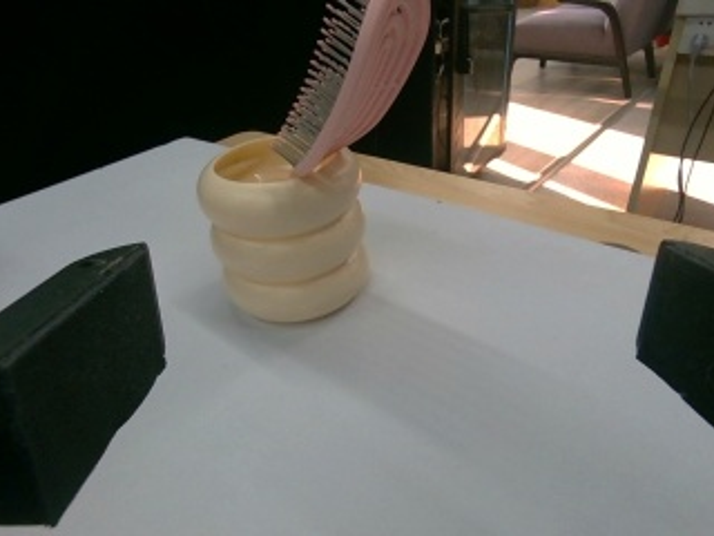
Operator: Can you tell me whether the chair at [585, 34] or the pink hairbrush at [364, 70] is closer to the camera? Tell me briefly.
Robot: That would be the pink hairbrush.
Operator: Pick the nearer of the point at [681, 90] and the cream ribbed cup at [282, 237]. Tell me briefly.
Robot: Pretty sure it's the cream ribbed cup at [282, 237].
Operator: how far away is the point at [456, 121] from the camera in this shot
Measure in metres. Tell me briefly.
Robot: The point at [456, 121] sits about 1.656m away.
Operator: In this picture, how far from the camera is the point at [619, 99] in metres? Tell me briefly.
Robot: Maybe 2.912m.
